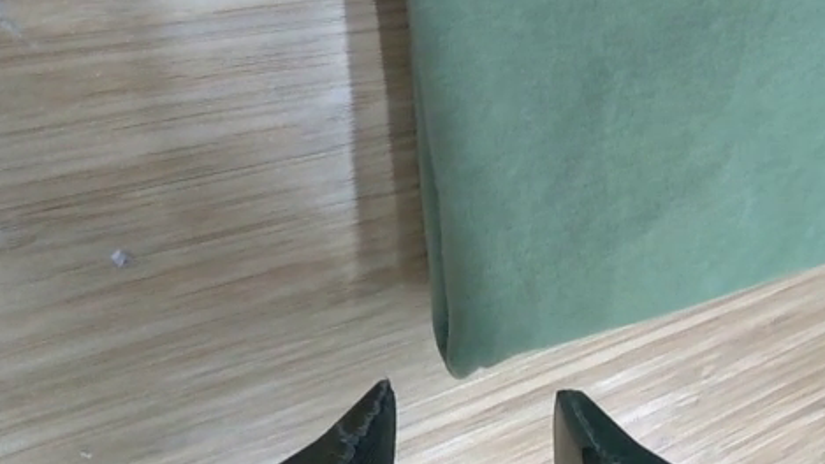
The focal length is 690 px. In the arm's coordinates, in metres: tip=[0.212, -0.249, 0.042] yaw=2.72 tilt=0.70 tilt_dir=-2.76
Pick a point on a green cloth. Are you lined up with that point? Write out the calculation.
Green cloth: at (697, 94)
Where the gripper would land if lowered vertically: (417, 344)
Offset right in the image ≈ 0.079 m
Offset up in the image ≈ 0.058 m
Image right, in the arm's axes = (cos(yaw), sin(yaw)) = (cos(2.72), sin(2.72)) = (-0.912, 0.409)
Image up, in the arm's axes = (-sin(yaw), cos(yaw)) = (-0.409, -0.912)
Move = offset right · image right + offset up · image up = 0.079 · (-0.912, 0.409) + 0.058 · (-0.409, -0.912) = (-0.096, -0.021) m
Target = tip + move = (0.212, -0.249) + (-0.096, -0.021) = (0.116, -0.270) m
Length of the move = √((-0.096)² + (-0.021)²) = 0.098 m
Lined up (within 0.02 m)? 0.098 ≥ 0.02, so no
